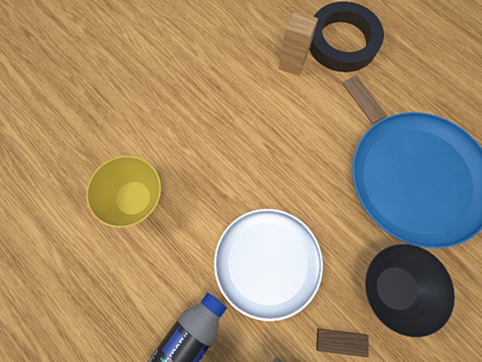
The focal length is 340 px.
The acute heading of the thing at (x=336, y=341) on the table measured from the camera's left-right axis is 7°.
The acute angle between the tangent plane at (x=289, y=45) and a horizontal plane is 90°.
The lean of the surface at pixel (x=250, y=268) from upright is 90°.
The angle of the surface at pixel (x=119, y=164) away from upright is 27°.
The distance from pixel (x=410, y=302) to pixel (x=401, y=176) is 17 centimetres.
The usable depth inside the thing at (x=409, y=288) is 3 centimetres.
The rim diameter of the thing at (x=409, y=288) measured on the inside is 10 centimetres.
